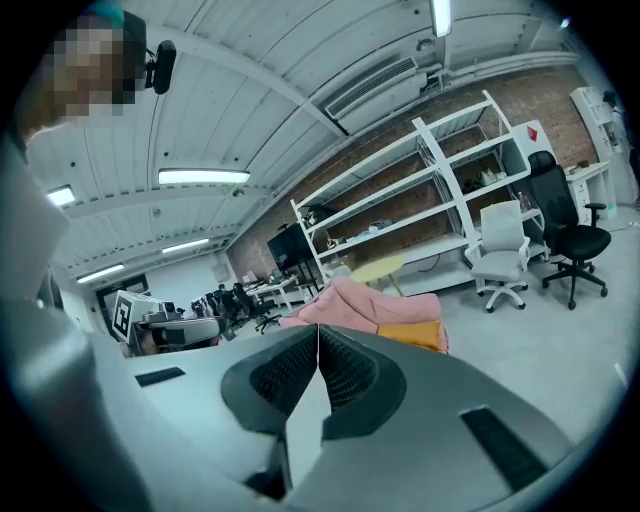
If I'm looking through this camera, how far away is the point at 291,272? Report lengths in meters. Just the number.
3.62
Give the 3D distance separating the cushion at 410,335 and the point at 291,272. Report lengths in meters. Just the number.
3.17
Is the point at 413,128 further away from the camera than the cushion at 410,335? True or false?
true
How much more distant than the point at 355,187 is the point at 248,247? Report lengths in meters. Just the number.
2.26
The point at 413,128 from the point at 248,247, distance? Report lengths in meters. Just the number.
5.05
